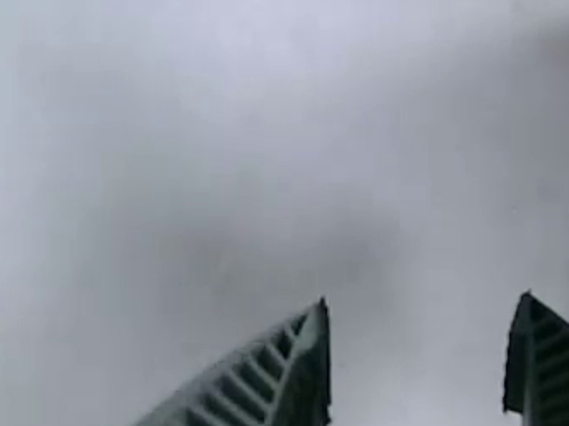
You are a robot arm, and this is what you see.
From where the picture was taken, pixel 358,60 is about 21 cm away.
Pixel 436,99 sits 20 cm from the camera.
From the viewpoint of this photo, pixel 389,258 is 19 cm away.
The depth of pixel 390,355 is 18 cm.
